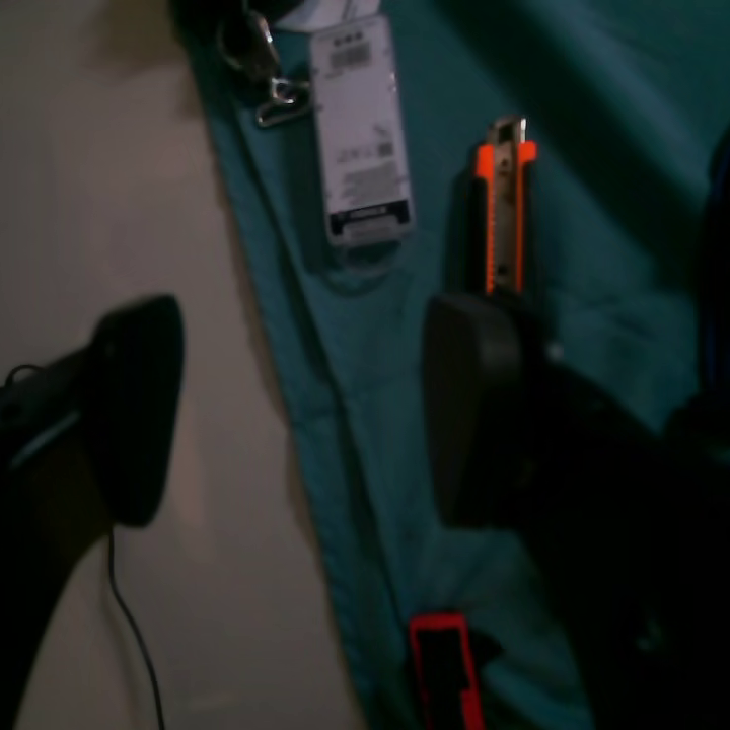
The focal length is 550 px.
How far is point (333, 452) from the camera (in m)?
0.312
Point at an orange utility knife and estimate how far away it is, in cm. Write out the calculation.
Position in the image: (504, 251)
Endpoints: (470, 206), (528, 206)
Apparent size = 528 - 470 = 58 px
Real size ≈ 2.9 cm
Distance from the camera = focal length × real size / apparent size = 550 × 2.9 / 58 = 27.5 cm
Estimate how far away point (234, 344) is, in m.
0.336
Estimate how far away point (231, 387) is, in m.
0.334
